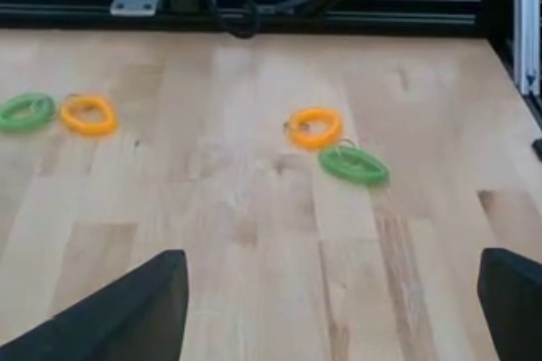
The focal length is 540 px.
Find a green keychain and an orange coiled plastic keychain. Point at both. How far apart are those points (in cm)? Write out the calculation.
Green keychain: pixel (25, 112), depth ~ 49.9 cm
Orange coiled plastic keychain: pixel (313, 115), depth ~ 51.1 cm
Difference in the image plane ~ 26.8 cm
Depth difference = 51.1 - 49.9 = 1.2 cm
Straight-line distance = sqrt(difference in the image plane**2 + depth difference**2) = sqrt(26.8**2 + 1.2**2) = 26.8 cm
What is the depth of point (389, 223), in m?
0.43
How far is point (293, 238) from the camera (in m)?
0.41
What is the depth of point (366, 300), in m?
0.38
